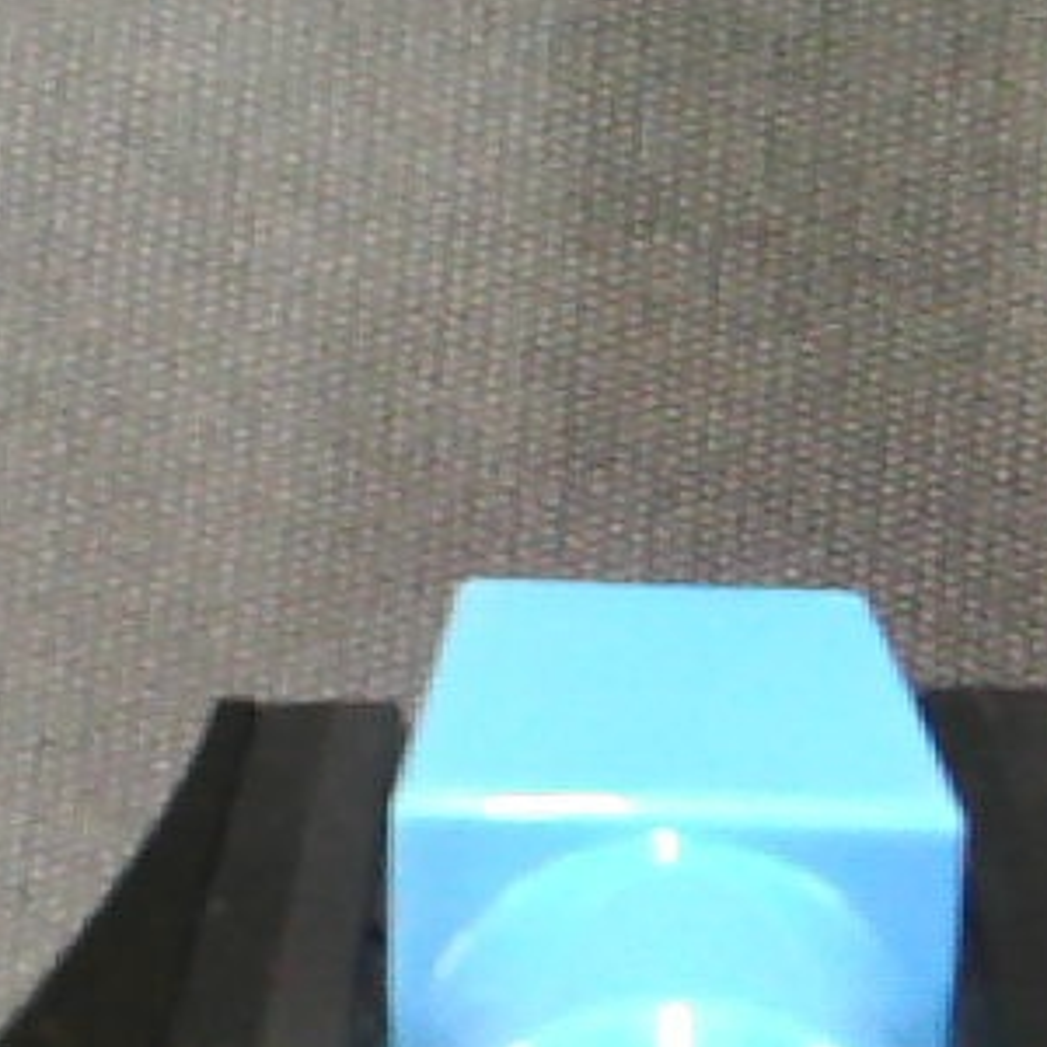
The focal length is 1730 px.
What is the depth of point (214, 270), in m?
0.188
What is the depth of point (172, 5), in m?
0.191
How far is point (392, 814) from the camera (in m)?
0.088
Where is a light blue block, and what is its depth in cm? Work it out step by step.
Pixel: (678, 825)
Edge pixels: (391, 913), (956, 918)
Size in pixels = √((956 − 391)² + (918 − 913)²) = 565 px
Actual size ≈ 2.9 cm
Depth = focal length × actual size ÷ size in pixels = 1730 × 2.9 ÷ 565 = 8.9 cm
